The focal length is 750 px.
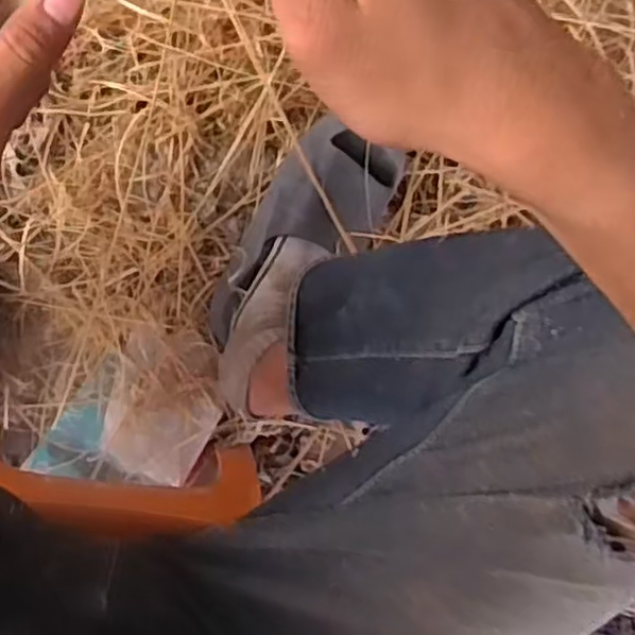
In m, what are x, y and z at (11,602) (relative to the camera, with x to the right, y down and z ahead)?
(-0.185, 0.170, 0.442)

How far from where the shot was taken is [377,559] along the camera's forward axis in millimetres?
429

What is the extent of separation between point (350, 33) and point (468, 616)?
0.310 m

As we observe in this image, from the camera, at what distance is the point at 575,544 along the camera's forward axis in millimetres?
368

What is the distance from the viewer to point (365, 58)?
0.228 m

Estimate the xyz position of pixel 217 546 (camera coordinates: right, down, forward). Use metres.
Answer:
(-0.069, 0.148, 0.505)

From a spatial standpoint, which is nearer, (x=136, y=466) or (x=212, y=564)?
(x=212, y=564)

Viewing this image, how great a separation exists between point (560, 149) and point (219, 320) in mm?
579

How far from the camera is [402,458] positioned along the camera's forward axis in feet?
1.446

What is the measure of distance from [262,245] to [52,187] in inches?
8.53

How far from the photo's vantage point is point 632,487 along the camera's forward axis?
0.364 metres

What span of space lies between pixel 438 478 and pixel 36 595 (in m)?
0.247

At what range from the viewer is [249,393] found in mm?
743

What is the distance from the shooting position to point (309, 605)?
1.498 ft

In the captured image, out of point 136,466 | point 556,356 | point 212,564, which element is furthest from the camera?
point 136,466

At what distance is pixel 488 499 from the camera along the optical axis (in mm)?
393

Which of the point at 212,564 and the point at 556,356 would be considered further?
the point at 212,564

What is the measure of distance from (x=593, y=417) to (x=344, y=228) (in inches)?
15.10

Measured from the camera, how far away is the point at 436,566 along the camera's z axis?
0.415m

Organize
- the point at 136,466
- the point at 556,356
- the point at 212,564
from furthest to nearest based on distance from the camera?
the point at 136,466, the point at 212,564, the point at 556,356

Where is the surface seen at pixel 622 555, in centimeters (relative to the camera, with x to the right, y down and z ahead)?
(12.7, 10.0, 36.7)

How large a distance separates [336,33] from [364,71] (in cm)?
1.5

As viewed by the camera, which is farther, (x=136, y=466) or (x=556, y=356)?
(x=136, y=466)
